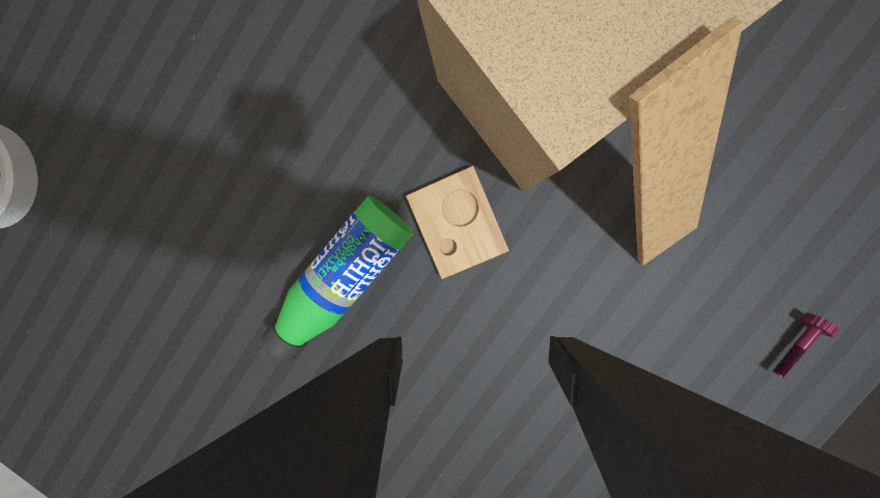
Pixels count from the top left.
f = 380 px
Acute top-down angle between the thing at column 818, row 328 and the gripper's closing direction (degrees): 56
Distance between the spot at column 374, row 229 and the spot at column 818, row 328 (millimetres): 313
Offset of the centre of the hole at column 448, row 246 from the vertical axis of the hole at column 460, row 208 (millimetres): 30
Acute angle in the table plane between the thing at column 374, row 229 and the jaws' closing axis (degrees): 48
